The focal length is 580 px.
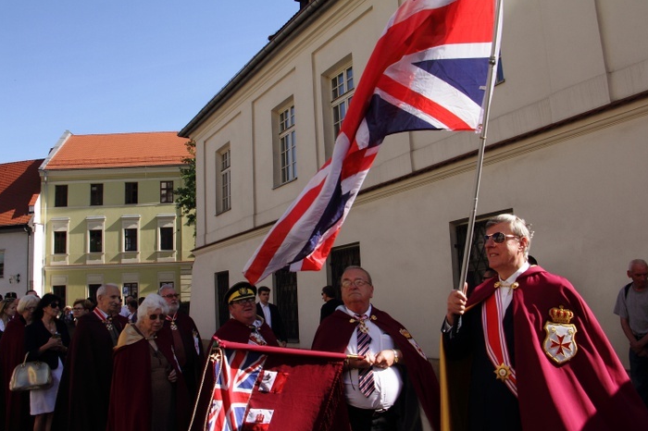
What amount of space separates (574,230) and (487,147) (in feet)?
6.46

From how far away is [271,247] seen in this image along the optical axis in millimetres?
4336

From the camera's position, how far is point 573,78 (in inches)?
296

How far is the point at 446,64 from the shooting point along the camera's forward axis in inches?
154

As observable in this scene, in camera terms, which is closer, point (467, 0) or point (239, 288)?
point (467, 0)

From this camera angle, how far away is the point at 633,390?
2829 mm

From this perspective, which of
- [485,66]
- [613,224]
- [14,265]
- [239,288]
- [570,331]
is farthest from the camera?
[14,265]

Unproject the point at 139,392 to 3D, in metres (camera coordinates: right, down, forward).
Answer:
(-1.57, 1.51, 4.96)

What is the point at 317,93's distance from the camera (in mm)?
13177

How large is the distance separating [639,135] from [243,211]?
11517mm

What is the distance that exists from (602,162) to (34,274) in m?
40.2

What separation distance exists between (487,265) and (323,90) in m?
6.32

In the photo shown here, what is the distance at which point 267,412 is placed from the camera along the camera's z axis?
151 inches

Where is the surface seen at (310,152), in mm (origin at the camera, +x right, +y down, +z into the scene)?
(-304, -1435, 13223)

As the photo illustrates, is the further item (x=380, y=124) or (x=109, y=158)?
(x=109, y=158)

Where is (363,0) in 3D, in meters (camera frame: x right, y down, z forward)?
(0.78, -4.26, 11.58)

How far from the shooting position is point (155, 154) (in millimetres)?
43907

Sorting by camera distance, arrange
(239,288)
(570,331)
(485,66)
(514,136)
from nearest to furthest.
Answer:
(570,331) → (485,66) → (239,288) → (514,136)

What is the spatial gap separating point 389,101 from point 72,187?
1662 inches

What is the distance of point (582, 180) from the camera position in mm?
7199

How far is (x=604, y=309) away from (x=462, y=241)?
2714mm

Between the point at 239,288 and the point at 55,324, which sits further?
the point at 55,324

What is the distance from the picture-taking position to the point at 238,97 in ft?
56.4
